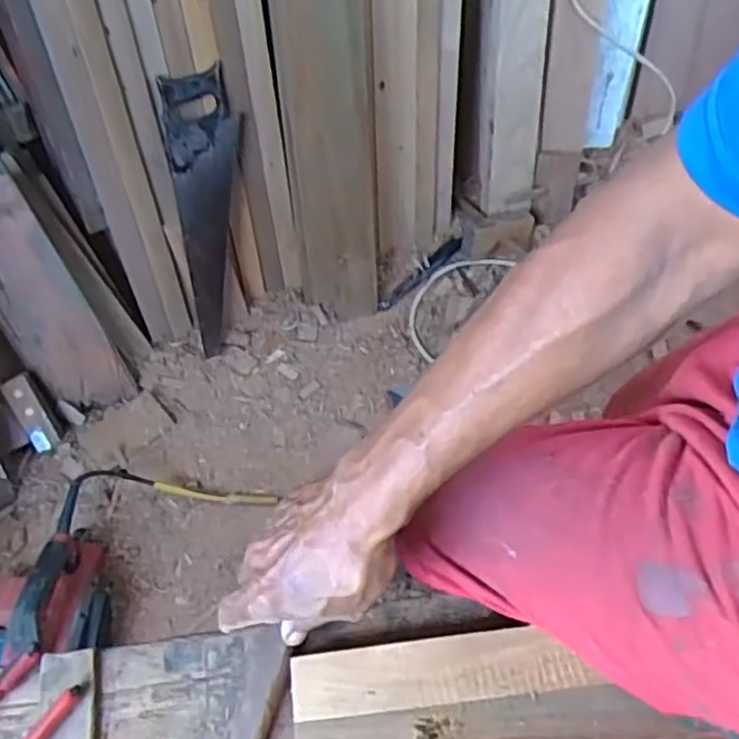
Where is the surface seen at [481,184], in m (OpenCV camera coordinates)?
(0.225, -0.370, 1.497)

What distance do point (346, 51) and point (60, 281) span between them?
1.805 ft

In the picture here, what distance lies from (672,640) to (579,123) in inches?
52.40

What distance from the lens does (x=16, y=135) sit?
115.9 cm

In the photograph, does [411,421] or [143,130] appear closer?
[411,421]

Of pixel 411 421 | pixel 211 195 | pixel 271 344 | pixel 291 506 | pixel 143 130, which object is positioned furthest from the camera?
pixel 271 344

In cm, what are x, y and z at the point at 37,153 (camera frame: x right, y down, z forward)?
(-51.1, -33.2, 114.9)

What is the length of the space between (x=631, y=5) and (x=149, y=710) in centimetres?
142.5

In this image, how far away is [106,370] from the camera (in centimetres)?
119.2

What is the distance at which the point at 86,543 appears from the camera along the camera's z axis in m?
1.084

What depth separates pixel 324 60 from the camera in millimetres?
1082

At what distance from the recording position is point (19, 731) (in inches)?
19.21

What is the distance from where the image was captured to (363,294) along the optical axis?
130.6 centimetres

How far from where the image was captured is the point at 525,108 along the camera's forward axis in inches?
51.12

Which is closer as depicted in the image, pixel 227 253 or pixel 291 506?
pixel 291 506

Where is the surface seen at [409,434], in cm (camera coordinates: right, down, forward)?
(2.1, 3.5, 40.4)

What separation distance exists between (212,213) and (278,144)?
0.146 m

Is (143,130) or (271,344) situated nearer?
(143,130)

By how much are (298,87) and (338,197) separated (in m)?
0.185

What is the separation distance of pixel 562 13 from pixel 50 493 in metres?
1.150

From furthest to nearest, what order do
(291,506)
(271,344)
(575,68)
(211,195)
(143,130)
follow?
(575,68), (271,344), (211,195), (143,130), (291,506)

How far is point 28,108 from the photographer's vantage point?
112.1 centimetres

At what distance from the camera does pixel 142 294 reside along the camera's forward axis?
1235mm
